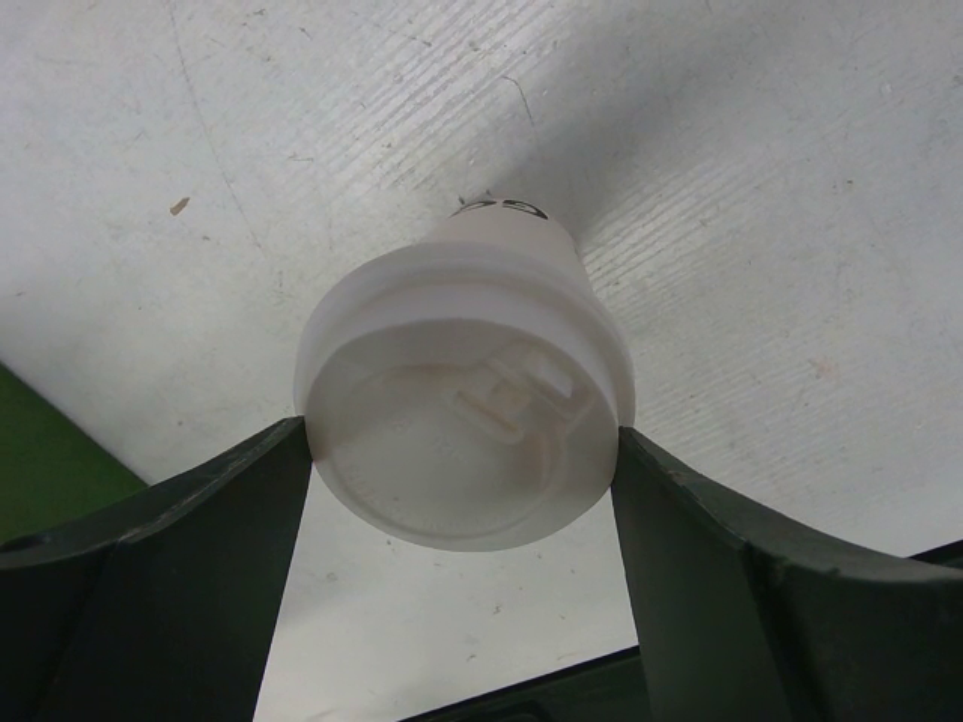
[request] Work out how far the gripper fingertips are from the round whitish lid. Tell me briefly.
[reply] About 2.2 centimetres.
